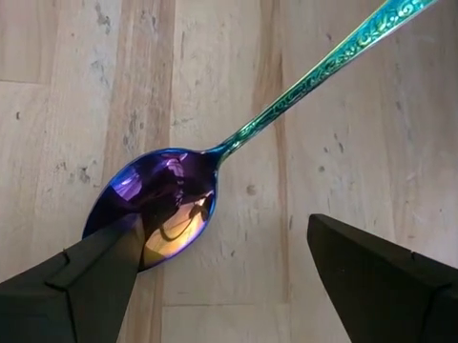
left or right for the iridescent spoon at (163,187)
left

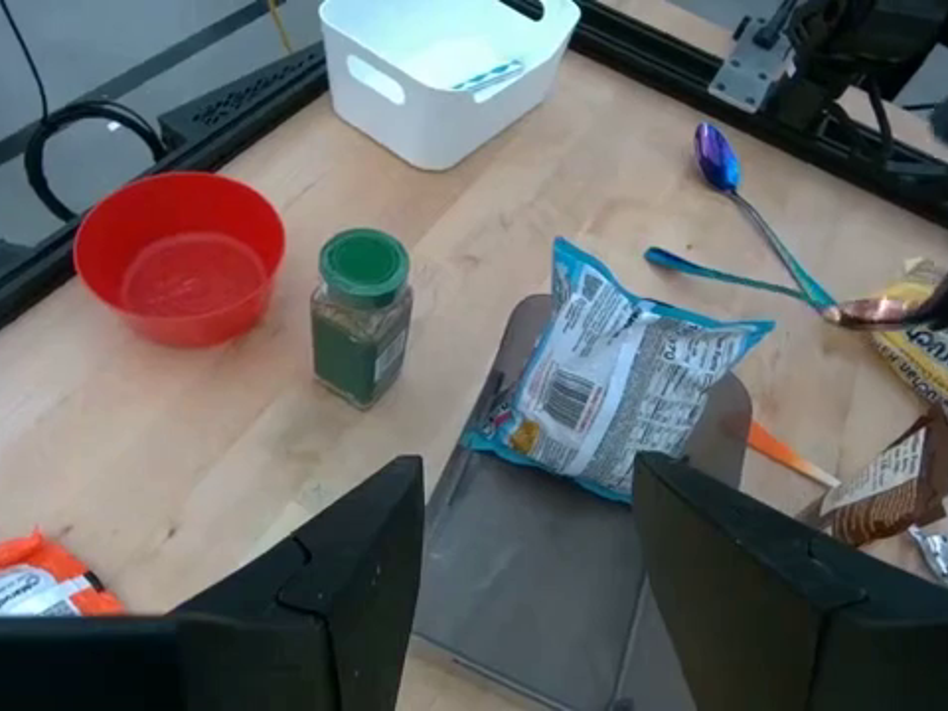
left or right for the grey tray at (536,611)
right

